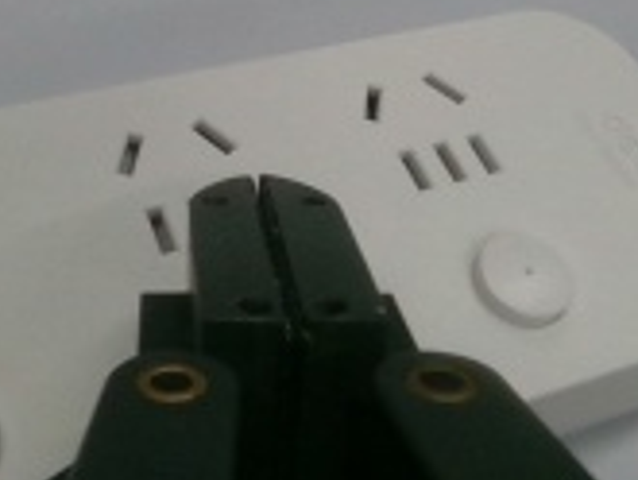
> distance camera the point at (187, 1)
around 0.189 meters
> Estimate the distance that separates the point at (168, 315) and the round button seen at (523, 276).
around 0.060 meters
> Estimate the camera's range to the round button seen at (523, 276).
around 0.129 meters
